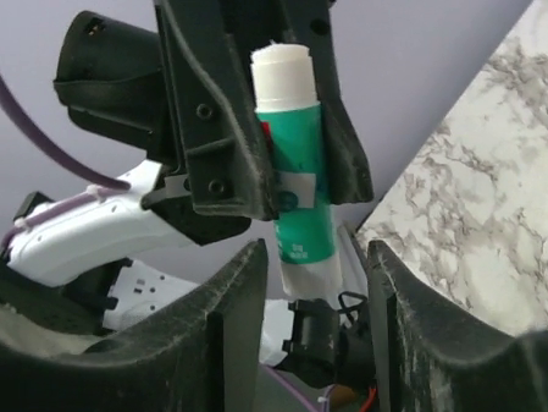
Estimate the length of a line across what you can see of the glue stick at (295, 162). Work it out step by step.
True span ≈ 7.6 cm
Endpoints: (280, 44), (312, 297)
Span in pixels = √((312 - 280)² + (297 - 44)²) = 255 px
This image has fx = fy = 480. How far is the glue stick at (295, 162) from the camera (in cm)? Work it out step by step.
Depth = focal length · true span / span in pixels = 480 · 7.6 / 255 = 14.3 cm
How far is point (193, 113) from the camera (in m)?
0.188
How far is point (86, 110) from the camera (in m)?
0.271
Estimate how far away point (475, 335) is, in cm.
7.3
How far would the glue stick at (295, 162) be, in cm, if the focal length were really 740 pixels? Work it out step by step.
Depth = focal length · true span / span in pixels = 740 · 7.6 / 255 = 22.1 cm
